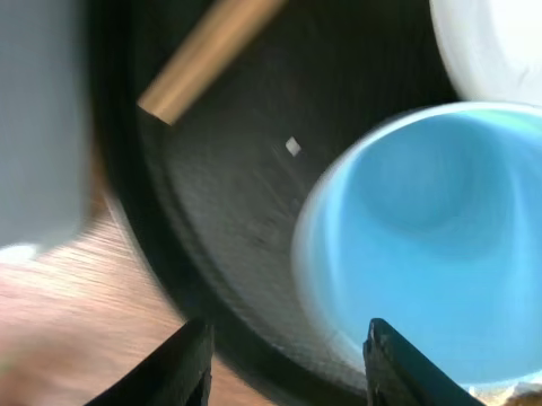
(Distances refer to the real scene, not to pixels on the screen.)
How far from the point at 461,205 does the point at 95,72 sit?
178 millimetres

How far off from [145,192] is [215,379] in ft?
0.415

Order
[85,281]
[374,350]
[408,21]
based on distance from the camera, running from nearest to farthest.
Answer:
[374,350] < [408,21] < [85,281]

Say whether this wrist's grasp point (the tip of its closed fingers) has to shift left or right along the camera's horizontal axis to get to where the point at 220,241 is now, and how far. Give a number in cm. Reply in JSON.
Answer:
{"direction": "left", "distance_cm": 3.0}

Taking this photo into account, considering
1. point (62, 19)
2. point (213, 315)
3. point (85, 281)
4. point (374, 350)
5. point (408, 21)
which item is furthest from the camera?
point (85, 281)

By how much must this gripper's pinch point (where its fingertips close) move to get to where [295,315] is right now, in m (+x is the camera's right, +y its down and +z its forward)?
(0.010, 0.027, 0.106)

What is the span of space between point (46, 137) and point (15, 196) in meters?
0.031

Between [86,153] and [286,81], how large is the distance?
0.375ft

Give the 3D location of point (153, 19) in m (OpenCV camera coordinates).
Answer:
(-0.054, -0.085, 0.171)

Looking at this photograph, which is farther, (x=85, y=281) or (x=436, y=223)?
(x=85, y=281)

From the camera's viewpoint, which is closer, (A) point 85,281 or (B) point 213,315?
(B) point 213,315

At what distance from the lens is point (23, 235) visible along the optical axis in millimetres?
176

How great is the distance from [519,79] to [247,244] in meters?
0.143

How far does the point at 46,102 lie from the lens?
171 mm

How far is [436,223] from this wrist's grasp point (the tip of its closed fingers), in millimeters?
99

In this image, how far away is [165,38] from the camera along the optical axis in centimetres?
17.2

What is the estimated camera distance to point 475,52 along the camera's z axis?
140 millimetres

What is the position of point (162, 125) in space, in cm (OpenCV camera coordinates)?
(-5.4, -3.9, 18.6)

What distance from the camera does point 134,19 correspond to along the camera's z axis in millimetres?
172

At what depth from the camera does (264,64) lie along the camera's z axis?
16.6cm

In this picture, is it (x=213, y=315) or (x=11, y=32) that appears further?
(x=213, y=315)

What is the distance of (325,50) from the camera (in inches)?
6.22

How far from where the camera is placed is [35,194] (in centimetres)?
17.7

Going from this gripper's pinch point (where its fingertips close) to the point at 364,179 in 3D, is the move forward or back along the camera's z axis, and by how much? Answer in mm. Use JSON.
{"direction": "forward", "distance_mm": 70}

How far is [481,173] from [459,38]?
2.17 inches

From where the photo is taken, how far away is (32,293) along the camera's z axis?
0.805 feet

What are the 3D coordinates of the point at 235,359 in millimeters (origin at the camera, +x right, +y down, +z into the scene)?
(-19, 85, 200)
